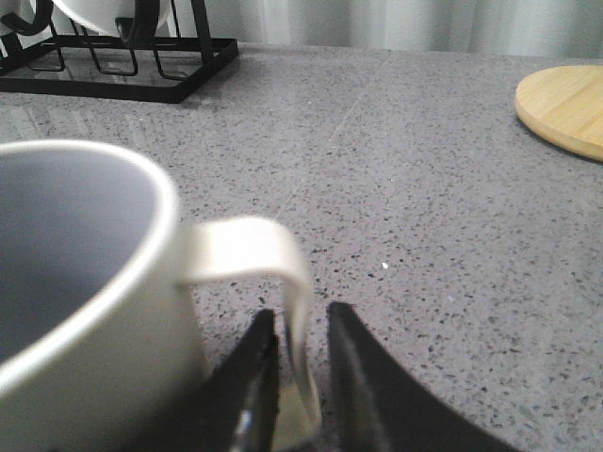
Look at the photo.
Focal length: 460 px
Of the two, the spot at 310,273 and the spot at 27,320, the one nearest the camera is the spot at 27,320.
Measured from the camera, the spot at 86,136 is 33.5 centimetres away.
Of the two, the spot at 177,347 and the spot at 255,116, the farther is the spot at 255,116.
